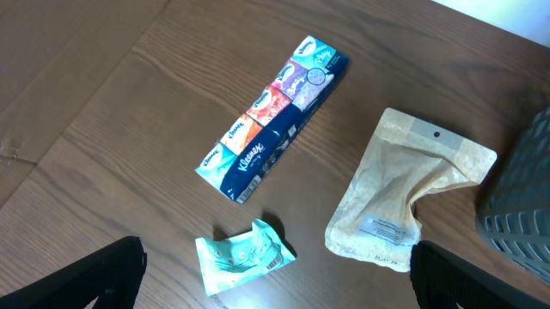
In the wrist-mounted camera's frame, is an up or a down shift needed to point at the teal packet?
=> Down, in the image.
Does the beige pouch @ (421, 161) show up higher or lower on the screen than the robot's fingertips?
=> The beige pouch @ (421, 161) is higher in the photo.
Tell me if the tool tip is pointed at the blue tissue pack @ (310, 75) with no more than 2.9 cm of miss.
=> no
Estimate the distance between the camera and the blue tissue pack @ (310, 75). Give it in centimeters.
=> Its depth is about 40.2 cm.
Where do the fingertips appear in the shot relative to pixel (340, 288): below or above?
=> The fingertips appear above pixel (340, 288) in the shot.
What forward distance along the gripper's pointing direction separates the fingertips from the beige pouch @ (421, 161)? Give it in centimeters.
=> Approx. 26.2 cm.
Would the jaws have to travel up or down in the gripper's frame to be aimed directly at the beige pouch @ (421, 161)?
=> Go down.
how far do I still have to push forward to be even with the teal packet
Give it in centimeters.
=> Approx. 20.7 cm.
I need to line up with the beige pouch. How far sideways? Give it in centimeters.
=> Close to 19.5 cm to the right.
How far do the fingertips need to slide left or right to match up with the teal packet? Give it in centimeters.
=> About 5.3 cm to the left.
